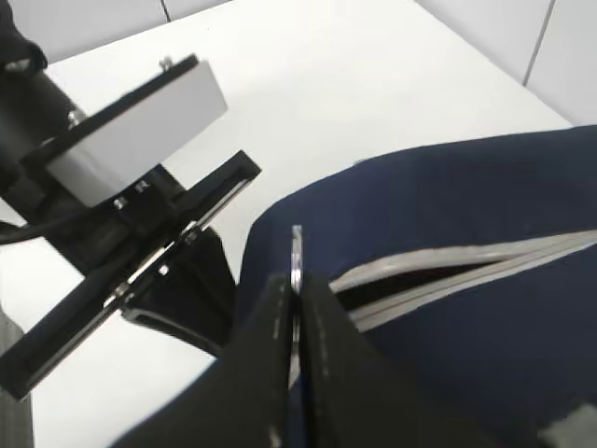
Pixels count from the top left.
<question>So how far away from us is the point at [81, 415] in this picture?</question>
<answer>37.6 centimetres.</answer>
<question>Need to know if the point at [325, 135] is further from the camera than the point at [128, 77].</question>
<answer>Nope.</answer>
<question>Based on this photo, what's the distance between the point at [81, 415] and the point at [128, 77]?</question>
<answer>46.6 centimetres.</answer>
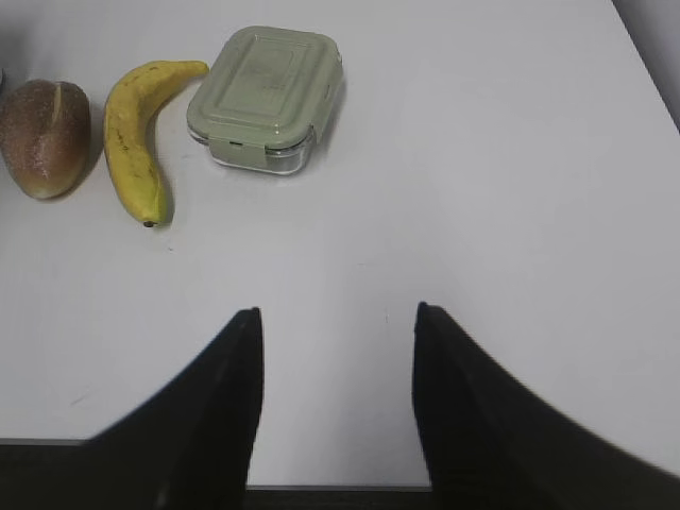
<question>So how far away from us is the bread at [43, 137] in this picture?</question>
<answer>40.8 centimetres.</answer>
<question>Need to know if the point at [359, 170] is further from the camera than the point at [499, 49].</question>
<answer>Nope.</answer>
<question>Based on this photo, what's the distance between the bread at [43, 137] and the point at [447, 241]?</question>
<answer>32.7 centimetres.</answer>
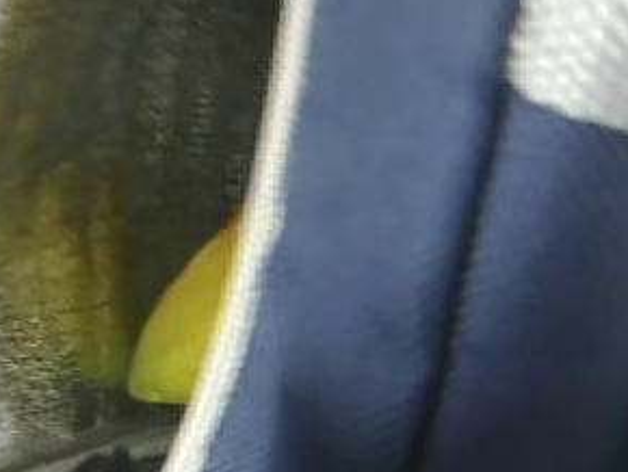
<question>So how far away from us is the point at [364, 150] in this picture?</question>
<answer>9.6 centimetres.</answer>
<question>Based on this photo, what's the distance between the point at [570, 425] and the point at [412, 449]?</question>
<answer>1.7 centimetres.</answer>
